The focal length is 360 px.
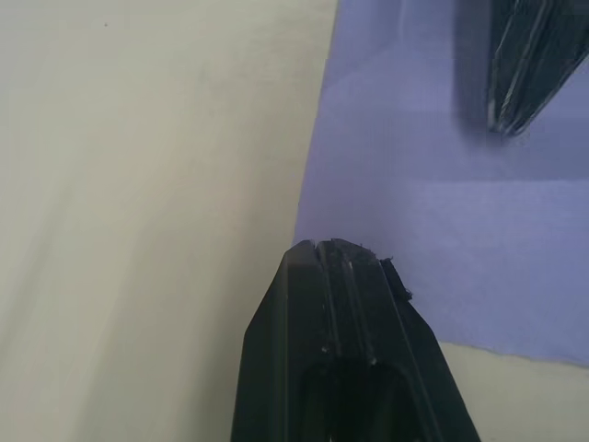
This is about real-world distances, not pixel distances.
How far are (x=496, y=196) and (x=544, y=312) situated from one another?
0.102ft

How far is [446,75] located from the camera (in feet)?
0.36

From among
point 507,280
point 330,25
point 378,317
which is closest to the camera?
point 378,317

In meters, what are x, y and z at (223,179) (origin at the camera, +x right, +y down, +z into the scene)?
(-0.024, -0.014, 0.119)

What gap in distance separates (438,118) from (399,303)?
6.3 cm

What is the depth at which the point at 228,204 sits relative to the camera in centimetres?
11.4

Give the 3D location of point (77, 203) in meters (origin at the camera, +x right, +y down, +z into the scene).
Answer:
(-0.078, -0.006, 0.128)

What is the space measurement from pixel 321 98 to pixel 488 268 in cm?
7.0

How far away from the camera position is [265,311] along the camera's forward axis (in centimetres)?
6.7

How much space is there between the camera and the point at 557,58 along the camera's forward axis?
0.08 meters

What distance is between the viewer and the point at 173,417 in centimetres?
9.0

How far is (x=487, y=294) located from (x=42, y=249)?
0.452 ft

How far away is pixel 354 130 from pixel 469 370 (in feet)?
0.23

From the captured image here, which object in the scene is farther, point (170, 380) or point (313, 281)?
point (170, 380)

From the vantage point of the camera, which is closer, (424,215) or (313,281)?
(313,281)

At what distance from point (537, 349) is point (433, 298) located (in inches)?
0.95

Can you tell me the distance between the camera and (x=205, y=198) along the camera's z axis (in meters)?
0.12

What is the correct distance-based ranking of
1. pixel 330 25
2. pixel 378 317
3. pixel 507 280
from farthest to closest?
pixel 330 25, pixel 507 280, pixel 378 317

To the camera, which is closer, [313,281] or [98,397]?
[313,281]

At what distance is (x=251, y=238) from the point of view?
0.11 metres

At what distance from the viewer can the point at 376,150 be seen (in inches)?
4.15

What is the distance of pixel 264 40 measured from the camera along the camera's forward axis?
14.0cm

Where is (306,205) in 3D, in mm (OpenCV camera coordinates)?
(3, -4, 106)
